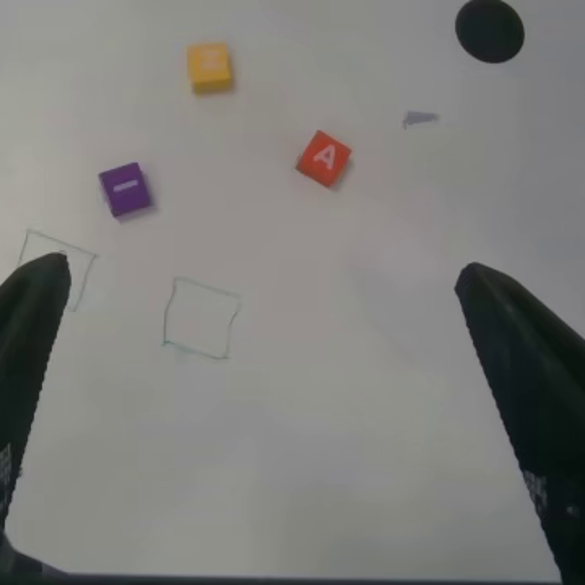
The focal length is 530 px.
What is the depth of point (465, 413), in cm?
38.5
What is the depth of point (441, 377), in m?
0.387
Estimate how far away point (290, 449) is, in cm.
37.1
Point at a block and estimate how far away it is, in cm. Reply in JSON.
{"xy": [210, 67], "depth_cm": 39.0}
